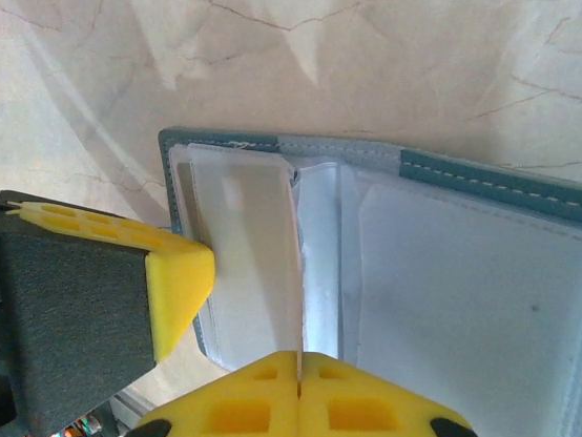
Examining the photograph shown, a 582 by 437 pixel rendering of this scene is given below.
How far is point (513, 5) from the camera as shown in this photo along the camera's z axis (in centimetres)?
7.8

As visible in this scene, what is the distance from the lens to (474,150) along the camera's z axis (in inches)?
3.62

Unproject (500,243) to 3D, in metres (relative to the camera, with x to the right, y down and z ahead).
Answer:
(0.046, 0.005, 0.091)

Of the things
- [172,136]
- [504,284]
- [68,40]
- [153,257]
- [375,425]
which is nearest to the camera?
[375,425]

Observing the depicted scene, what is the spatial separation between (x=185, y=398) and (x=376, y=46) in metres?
0.085

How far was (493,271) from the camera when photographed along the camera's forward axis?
9.4 centimetres

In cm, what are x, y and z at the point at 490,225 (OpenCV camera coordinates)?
(4.4, 0.2, 9.1)

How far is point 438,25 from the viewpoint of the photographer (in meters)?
0.088

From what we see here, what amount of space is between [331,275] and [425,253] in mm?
32

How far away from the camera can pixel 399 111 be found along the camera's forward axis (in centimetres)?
9.9

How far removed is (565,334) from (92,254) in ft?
0.371

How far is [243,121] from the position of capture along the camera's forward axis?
131mm

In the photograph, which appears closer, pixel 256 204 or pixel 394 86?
pixel 394 86

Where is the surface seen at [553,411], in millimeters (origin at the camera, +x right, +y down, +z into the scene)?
(62, 45, 96)

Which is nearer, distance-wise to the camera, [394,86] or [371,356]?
[394,86]

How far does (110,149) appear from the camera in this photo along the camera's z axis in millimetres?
186

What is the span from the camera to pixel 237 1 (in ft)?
0.383

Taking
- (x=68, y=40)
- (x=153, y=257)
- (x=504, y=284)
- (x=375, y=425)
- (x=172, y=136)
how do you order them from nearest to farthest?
(x=375, y=425)
(x=504, y=284)
(x=153, y=257)
(x=172, y=136)
(x=68, y=40)

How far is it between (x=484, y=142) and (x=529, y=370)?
5.4 cm

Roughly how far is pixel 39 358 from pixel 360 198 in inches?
3.65

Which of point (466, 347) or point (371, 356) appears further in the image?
point (371, 356)

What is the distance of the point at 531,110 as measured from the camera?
83 millimetres
